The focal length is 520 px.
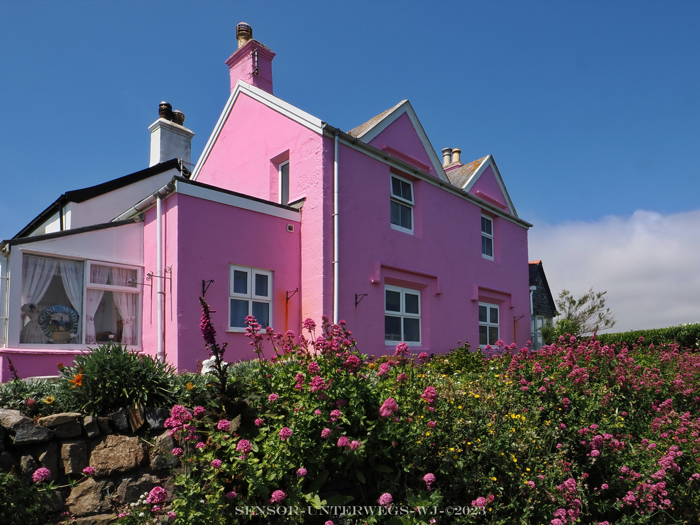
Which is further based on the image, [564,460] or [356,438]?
[564,460]

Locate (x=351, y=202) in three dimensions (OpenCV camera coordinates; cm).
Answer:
(4, -124, 1083)

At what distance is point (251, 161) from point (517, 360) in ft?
28.1

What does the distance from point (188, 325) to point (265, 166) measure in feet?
15.3

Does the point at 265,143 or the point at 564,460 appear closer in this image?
the point at 564,460

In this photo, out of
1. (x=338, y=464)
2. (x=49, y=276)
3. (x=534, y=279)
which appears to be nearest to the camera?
(x=338, y=464)

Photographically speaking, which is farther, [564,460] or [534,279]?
[534,279]

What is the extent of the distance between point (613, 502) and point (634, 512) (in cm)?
21

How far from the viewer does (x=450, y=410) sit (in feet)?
15.6

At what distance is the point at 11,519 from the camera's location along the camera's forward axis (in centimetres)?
369

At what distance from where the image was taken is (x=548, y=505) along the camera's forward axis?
461cm

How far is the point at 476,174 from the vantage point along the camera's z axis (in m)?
15.7

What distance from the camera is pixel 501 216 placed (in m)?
16.0

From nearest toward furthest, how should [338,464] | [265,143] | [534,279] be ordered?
1. [338,464]
2. [265,143]
3. [534,279]

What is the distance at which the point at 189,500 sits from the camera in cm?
365

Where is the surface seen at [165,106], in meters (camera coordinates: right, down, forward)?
(-5.90, -5.01, 16.99)

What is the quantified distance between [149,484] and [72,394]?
111cm

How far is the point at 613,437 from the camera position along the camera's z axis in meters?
5.68

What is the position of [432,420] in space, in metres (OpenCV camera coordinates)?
(0.73, 1.38, 4.55)

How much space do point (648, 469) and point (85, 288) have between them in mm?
8924

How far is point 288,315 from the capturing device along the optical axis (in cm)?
1039

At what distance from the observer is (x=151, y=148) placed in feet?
56.2

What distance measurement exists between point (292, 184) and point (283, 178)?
40.8 inches
